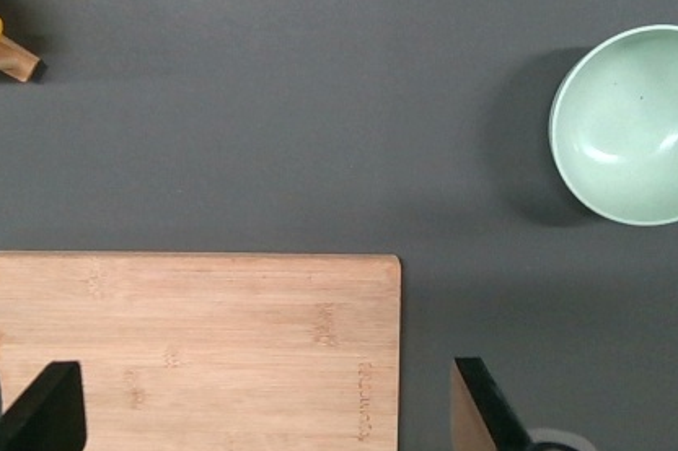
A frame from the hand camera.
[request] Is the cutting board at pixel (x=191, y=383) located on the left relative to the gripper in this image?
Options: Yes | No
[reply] Yes
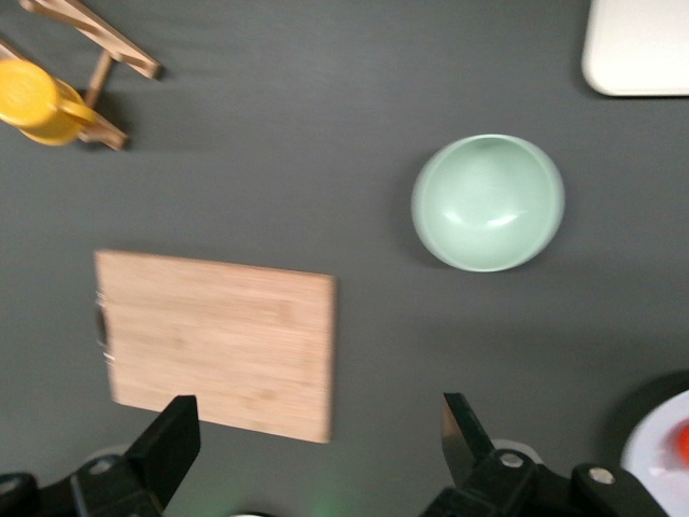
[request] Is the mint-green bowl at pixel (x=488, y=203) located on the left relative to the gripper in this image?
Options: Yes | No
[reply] No
